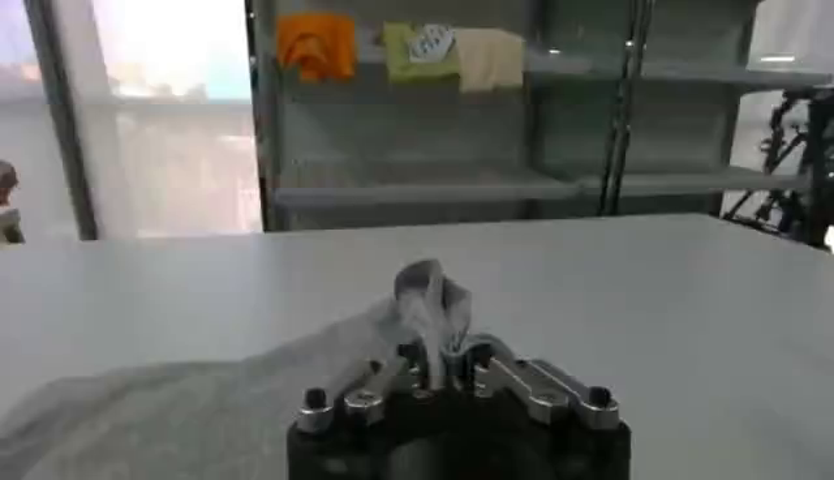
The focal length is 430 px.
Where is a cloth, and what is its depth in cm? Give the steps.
Position in the image: (317, 37)
Opposite edges: (277, 49), (354, 45)
Size in the image = sqrt((354 - 277)^2 + (49 - 45)^2) = 77 px
Actual size: about 18.0 cm
Distance from the camera = focal length * actual size / size in the image = 430 * 18.0 / 77 = 100.5 cm
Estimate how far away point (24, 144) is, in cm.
145.5
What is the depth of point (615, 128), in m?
1.195
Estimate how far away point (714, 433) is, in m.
0.281
